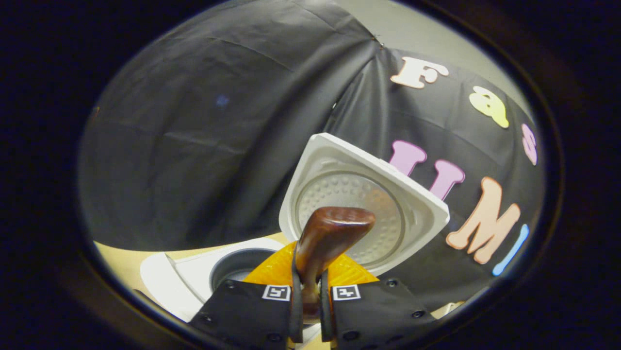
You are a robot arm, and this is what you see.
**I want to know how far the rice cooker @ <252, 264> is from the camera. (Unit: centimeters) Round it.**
26 cm

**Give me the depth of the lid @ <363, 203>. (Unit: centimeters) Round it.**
22 cm

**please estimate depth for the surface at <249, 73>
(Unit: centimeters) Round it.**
49 cm

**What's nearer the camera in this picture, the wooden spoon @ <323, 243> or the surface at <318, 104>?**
the wooden spoon @ <323, 243>

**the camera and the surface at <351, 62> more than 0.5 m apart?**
yes

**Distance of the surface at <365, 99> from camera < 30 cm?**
no

